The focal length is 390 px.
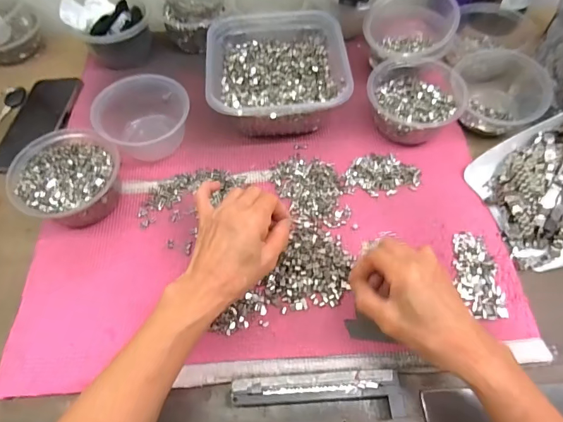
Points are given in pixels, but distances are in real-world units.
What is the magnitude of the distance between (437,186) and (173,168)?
328 mm

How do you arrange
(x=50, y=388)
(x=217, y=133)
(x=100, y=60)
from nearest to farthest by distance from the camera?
(x=50, y=388) < (x=217, y=133) < (x=100, y=60)

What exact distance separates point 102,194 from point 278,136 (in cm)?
22.6

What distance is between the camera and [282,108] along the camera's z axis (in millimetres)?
466

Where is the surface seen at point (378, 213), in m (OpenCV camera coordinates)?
(0.113, 0.003, 0.452)

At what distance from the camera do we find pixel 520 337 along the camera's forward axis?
1.244 ft

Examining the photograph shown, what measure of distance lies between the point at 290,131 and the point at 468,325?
0.983ft

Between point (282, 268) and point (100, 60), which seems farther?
point (100, 60)

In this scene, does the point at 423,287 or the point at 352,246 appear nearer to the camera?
the point at 423,287

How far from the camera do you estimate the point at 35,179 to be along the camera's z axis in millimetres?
428

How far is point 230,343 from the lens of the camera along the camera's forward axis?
0.39 meters

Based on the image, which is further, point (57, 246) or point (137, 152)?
point (137, 152)

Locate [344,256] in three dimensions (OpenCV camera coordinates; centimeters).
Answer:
(6.8, 4.9, 42.2)

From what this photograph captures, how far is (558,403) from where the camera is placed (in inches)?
14.34

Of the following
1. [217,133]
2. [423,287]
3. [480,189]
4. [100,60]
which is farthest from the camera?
[100,60]

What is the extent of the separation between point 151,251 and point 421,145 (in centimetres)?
35.3

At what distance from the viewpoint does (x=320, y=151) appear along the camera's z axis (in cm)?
50.0

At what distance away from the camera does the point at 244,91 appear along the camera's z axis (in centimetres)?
50.9

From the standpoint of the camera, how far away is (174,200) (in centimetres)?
46.7

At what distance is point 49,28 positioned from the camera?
62.5 cm

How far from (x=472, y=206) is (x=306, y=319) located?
23.6 cm

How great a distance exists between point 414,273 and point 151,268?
0.904 ft

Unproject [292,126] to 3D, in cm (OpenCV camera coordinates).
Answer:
(1.3, -10.6, 48.3)
